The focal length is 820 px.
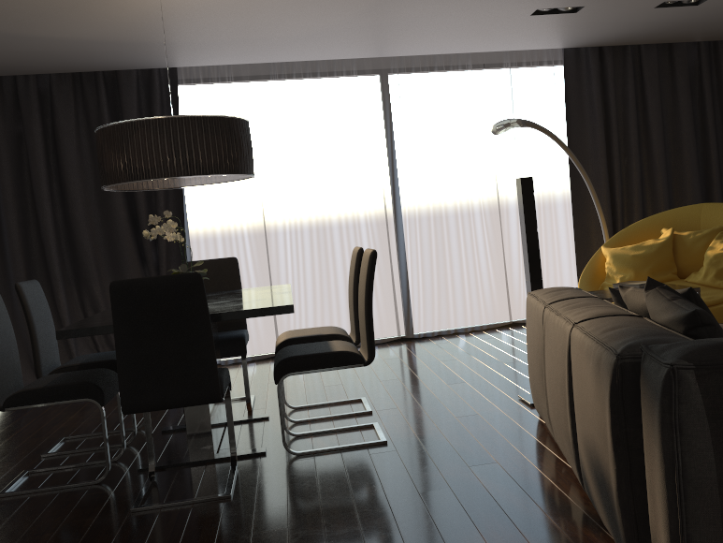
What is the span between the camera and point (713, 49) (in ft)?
25.2

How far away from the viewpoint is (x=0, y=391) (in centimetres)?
399

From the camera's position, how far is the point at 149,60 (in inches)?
249

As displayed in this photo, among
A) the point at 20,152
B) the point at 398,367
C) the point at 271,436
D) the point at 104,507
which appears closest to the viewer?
the point at 104,507

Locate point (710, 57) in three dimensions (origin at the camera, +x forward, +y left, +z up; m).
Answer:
(7.68, -3.37, 2.06)

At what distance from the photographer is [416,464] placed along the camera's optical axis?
370 cm

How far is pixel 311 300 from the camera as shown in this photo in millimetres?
7366

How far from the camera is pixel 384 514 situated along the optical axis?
3.13 metres

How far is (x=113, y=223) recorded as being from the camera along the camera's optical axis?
6.86 meters

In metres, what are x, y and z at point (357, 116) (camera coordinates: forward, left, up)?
(7.42, 0.03, 1.40)

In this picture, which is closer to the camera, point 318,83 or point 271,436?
point 271,436

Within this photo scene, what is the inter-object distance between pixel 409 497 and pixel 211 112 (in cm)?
476

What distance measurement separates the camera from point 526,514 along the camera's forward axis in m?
2.95

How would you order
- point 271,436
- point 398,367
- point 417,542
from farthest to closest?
point 398,367 → point 271,436 → point 417,542

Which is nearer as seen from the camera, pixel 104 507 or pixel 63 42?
pixel 104 507

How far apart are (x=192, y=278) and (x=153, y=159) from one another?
0.94 metres

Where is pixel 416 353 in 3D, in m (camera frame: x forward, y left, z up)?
(6.80, -0.46, -0.67)

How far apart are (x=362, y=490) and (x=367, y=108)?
4.63 meters

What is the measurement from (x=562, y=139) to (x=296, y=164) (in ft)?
8.50

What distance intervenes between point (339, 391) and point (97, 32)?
2.82 metres

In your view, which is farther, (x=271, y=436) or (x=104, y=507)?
(x=271, y=436)

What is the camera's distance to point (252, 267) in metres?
7.29

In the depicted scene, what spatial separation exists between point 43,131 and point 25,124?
0.14 meters
